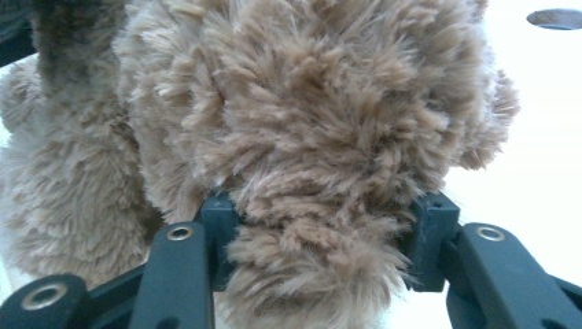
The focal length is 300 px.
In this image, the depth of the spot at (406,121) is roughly 6.7 centimetres.
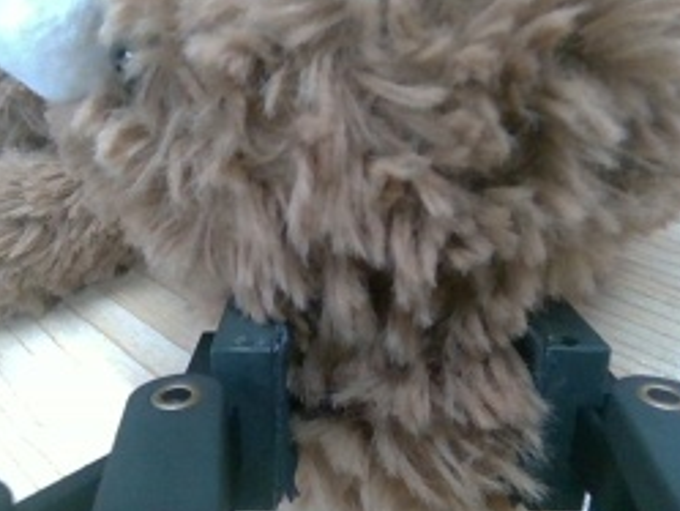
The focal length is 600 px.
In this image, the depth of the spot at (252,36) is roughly 6.4 centimetres.
